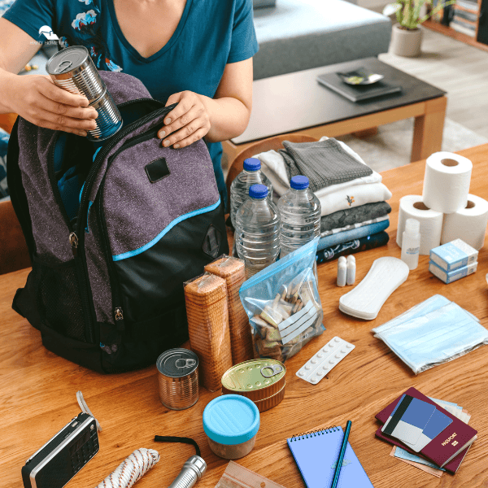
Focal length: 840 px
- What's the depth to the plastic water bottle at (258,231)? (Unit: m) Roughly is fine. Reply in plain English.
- The plastic water bottle at (258,231) lies at roughly 1.4m from the camera.
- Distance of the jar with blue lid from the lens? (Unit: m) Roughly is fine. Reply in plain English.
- Along the camera's viewing axis, the jar with blue lid is 1.2m out.
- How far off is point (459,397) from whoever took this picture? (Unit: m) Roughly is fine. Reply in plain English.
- Along the camera's viewing axis, point (459,397) is 1.3m out.
